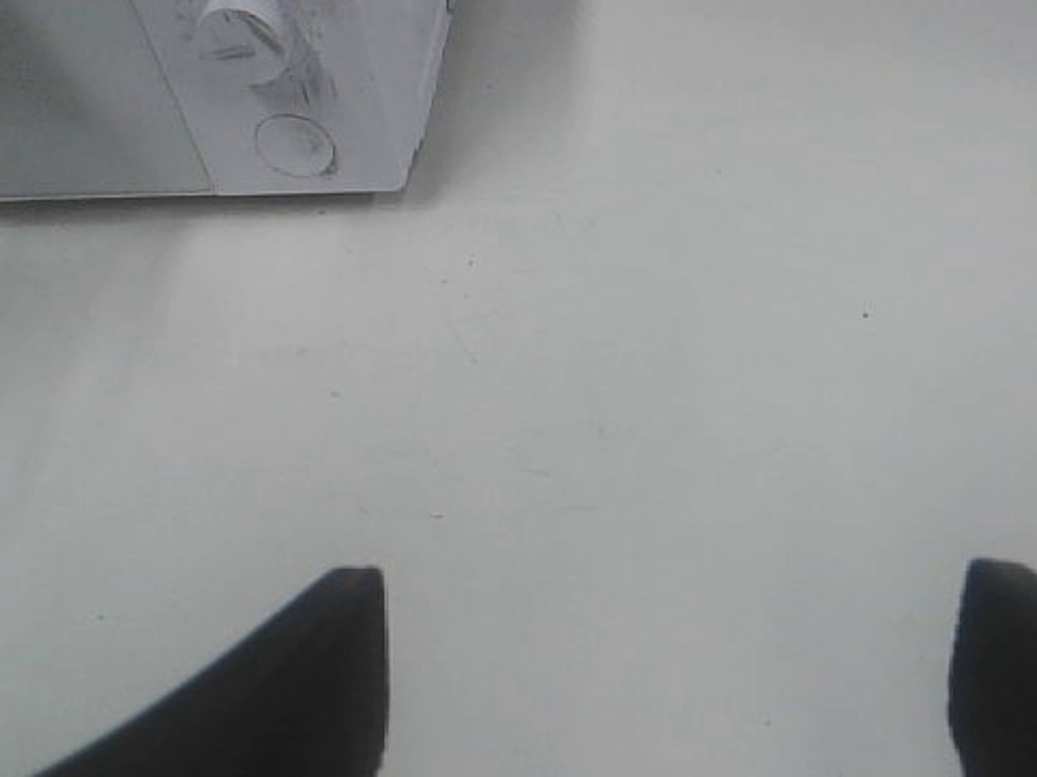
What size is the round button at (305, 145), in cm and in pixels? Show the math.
True span ≈ 3.5 cm
Edge pixels: (256, 145), (333, 145)
Span in pixels = 333 − 256 = 77 px
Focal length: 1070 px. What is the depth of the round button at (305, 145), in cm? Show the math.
Depth = focal length × true span / span in pixels = 1070 × 3.5 / 77 = 48.6 cm
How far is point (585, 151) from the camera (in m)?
0.568
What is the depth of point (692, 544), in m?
0.408
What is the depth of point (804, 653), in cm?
37.8
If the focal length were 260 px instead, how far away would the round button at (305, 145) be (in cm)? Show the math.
Depth = focal length × true span / span in pixels = 260 × 3.5 / 77 = 11.8 cm
